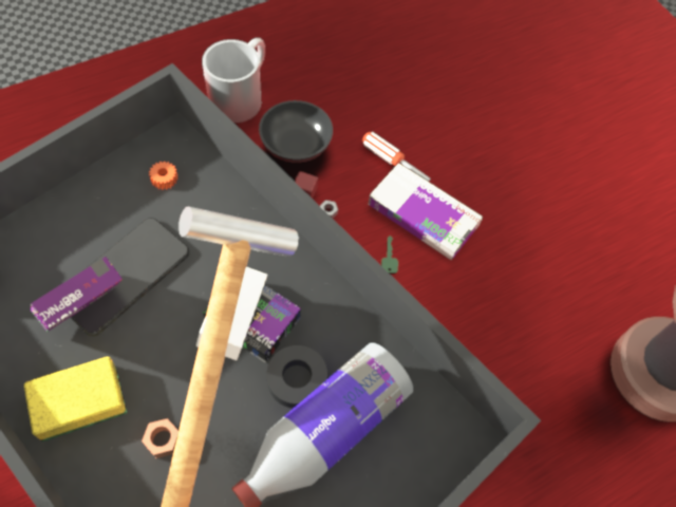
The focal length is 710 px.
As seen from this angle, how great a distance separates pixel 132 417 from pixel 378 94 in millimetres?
531

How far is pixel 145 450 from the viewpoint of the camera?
28.49 inches

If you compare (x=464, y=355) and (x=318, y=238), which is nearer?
(x=464, y=355)

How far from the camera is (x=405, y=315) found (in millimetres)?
761

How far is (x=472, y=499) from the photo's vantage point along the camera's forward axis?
2.370 feet

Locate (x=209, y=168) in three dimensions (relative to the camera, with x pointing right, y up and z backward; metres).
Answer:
(-0.163, 0.108, -0.896)

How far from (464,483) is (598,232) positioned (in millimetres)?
393

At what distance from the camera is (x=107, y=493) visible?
0.701 m

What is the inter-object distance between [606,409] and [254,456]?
387mm

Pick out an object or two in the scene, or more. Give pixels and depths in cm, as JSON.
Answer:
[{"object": "bottle", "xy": [326, 425], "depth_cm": 68.0}, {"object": "box", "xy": [425, 210], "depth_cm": 86.3}, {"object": "key", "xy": [390, 260], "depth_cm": 84.7}, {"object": "hammer", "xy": [216, 330], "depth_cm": 64.7}]

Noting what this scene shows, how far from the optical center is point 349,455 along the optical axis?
733 mm

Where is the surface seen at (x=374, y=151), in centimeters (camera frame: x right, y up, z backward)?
(4.8, 13.3, -92.3)

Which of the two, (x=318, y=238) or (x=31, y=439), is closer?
(x=31, y=439)

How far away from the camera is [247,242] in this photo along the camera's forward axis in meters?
0.646

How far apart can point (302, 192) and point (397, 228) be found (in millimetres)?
140

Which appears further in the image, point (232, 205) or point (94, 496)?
point (232, 205)

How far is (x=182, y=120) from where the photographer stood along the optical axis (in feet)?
3.050

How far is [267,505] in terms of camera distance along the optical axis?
705 mm
